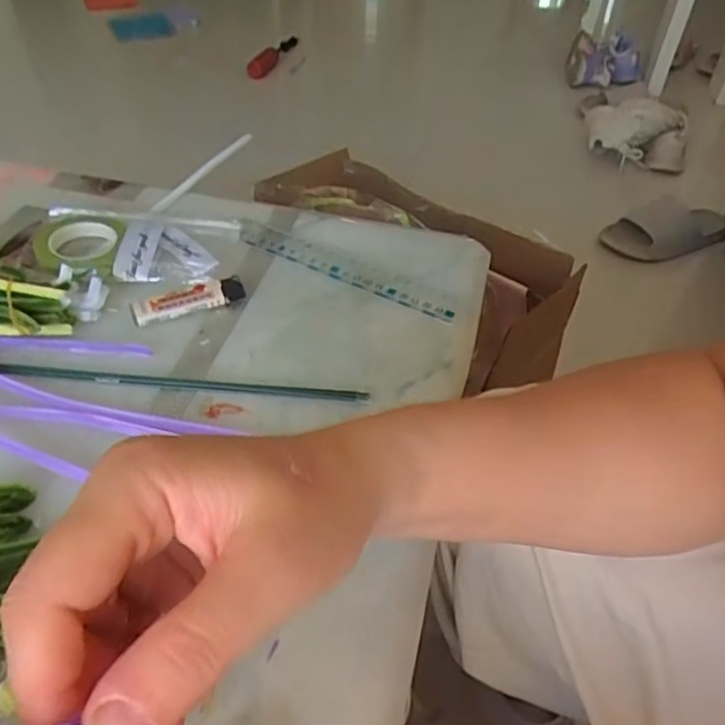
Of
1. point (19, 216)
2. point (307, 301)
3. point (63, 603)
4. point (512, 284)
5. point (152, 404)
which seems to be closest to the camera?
point (63, 603)

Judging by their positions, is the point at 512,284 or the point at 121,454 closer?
the point at 121,454

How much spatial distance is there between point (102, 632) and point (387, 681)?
0.147 m

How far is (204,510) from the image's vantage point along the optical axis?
17.1 cm

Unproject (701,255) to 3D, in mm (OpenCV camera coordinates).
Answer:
(685, -216, 1292)

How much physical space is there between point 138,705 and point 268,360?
28.8 cm

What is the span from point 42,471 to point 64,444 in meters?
0.019

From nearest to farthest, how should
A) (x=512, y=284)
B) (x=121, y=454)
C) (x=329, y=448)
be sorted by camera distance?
(x=121, y=454) < (x=329, y=448) < (x=512, y=284)

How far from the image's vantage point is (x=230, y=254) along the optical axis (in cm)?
49.4

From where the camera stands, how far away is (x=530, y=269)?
0.738 metres

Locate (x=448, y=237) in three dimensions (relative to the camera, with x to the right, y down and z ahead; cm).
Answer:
(7.1, -10.4, 53.0)

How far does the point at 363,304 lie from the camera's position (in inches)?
18.38

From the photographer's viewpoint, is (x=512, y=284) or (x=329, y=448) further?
(x=512, y=284)

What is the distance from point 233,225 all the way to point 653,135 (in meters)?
1.356

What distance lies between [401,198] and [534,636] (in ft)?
1.858

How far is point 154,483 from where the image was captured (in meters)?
0.167

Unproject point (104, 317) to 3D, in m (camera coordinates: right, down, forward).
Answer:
(-0.180, -0.031, 0.446)

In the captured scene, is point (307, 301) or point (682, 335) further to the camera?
point (682, 335)

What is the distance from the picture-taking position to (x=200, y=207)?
555 millimetres

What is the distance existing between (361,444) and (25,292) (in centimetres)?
31.4

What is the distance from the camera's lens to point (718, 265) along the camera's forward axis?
1.320 meters

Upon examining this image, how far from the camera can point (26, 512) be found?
1.111 feet

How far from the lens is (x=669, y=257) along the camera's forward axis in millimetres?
1271
